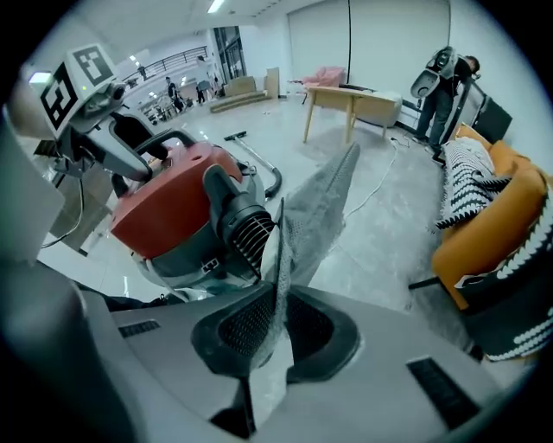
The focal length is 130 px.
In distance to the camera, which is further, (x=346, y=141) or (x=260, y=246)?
(x=346, y=141)

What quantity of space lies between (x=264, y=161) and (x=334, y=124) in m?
1.234

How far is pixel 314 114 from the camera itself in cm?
166.2

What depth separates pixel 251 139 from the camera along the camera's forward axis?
1.207 meters

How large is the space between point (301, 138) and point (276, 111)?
1509mm

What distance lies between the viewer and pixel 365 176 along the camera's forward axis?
732 millimetres

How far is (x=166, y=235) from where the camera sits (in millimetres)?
119

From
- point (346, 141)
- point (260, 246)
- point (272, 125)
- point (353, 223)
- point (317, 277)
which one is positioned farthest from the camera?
point (272, 125)

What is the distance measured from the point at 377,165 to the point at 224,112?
3726 millimetres

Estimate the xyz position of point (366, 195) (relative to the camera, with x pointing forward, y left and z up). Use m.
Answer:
(0.636, -0.498, 0.143)

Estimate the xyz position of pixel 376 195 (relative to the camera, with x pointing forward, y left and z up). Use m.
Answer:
(0.635, -0.566, 0.152)

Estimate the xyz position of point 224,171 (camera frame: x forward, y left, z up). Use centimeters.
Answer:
(10.9, 4.8, 4.5)

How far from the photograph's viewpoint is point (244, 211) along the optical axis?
0.123 m

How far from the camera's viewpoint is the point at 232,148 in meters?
1.139

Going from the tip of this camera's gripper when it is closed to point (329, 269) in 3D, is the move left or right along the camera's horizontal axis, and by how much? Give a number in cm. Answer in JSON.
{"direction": "right", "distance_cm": 20.3}

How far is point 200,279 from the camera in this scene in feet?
0.516

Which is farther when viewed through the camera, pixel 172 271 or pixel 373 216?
pixel 373 216

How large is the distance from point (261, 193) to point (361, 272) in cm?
46.7

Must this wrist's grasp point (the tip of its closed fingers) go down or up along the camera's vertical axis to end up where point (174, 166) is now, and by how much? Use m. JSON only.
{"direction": "up", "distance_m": 0.117}

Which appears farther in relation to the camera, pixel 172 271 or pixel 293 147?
pixel 293 147

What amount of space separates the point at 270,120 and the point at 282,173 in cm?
137.4

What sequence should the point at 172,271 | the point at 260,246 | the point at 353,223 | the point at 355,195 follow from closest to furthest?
the point at 260,246 < the point at 172,271 < the point at 353,223 < the point at 355,195

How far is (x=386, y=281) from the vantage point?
0.391 m

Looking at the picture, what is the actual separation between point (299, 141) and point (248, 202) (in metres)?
1.198

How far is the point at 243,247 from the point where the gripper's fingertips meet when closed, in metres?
0.039

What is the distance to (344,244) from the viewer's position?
502 mm

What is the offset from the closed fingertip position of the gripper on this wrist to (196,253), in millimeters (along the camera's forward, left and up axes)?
(42, 96, 12)
